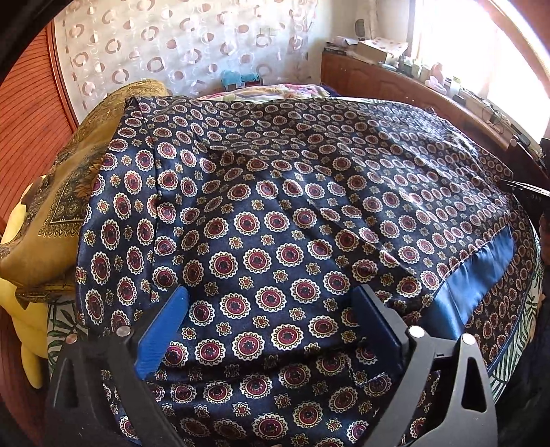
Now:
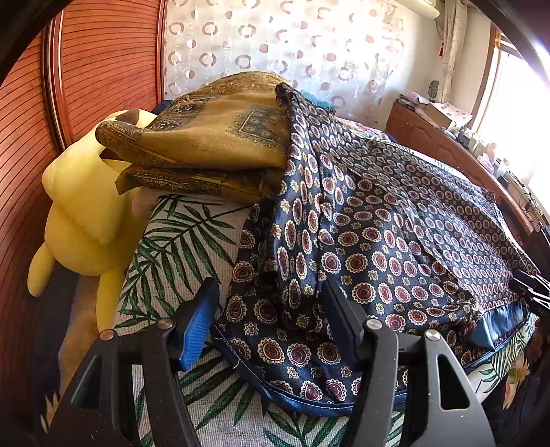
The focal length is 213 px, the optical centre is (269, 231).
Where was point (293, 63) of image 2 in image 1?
[205, 48]
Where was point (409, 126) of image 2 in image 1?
[344, 71]
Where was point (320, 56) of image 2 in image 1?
[231, 31]
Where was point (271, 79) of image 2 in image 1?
[131, 92]
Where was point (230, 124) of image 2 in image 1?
[46, 214]
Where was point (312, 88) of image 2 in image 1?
[232, 65]
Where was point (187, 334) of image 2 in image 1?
on the gripper
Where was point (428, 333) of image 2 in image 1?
on the gripper
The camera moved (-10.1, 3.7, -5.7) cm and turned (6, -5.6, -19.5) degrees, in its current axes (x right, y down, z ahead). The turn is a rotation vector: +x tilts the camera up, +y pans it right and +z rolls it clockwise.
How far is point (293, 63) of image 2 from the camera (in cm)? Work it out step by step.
Same point in image 1: (205, 48)
Lens distortion: too large to triangulate
Depth ≈ 148.4 cm
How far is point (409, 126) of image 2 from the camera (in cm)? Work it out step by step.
Same point in image 1: (344, 71)
Lens distortion: too large to triangulate
Depth ≈ 156.0 cm
